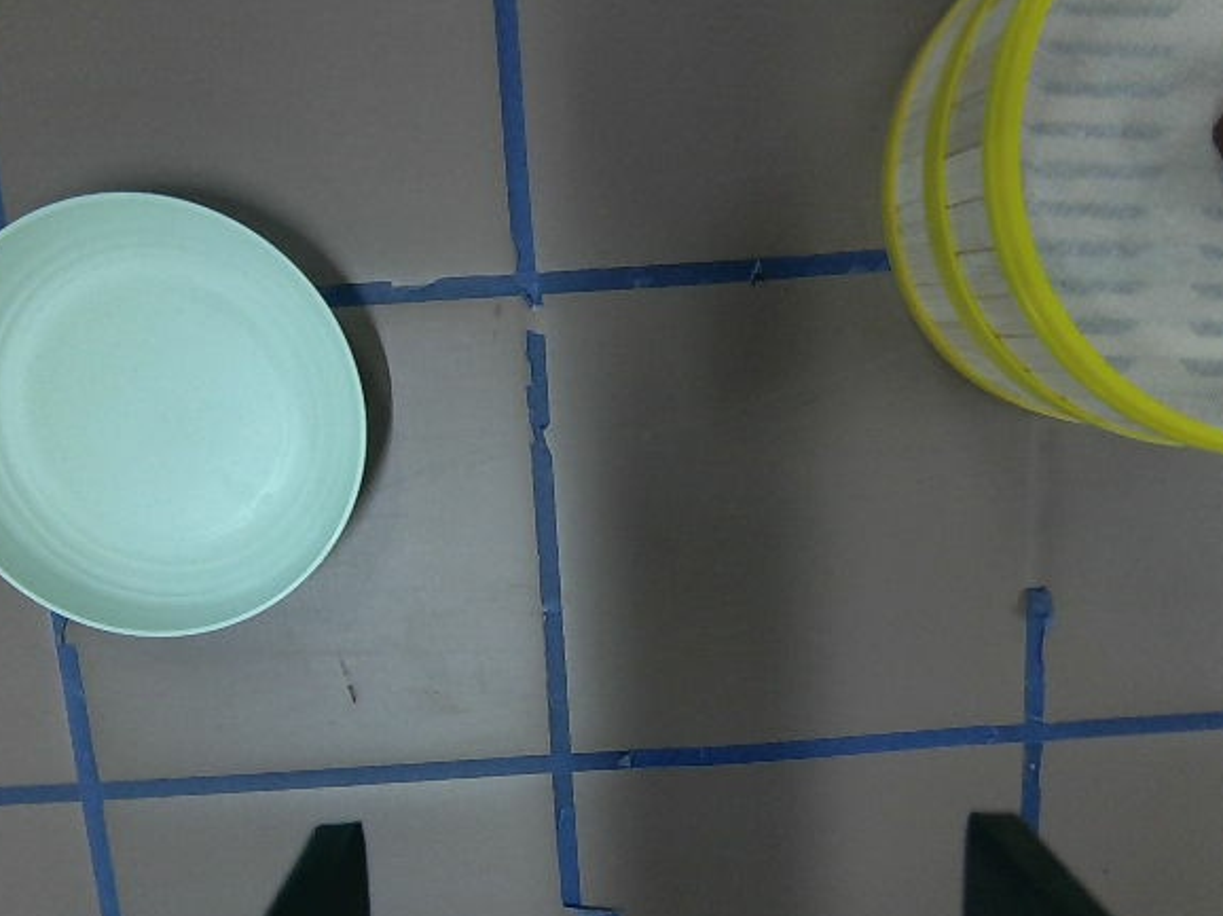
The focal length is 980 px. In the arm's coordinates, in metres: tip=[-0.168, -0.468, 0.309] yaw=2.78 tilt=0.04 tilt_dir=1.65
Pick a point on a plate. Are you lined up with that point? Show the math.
Plate: at (142, 407)
Where the gripper would land: (602, 515)
Offset right in the image ≈ -0.215 m
Offset up in the image ≈ 0.059 m
Image right, in the arm's axes = (cos(yaw), sin(yaw)) = (cos(2.78), sin(2.78)) = (-0.935, 0.354)
Image up, in the arm's axes = (-sin(yaw), cos(yaw)) = (-0.354, -0.935)
Move = offset right · image right + offset up · image up = -0.215 · (-0.935, 0.354) + 0.059 · (-0.354, -0.935) = (0.180, -0.131) m
Target = tip + move = (-0.168, -0.468) + (0.180, -0.131) = (0.012, -0.599) m
Length of the move = √(0.180² + (-0.131)²) = 0.223 m
Lined up (within 0.02 m)? 0.223 ≥ 0.02, so no
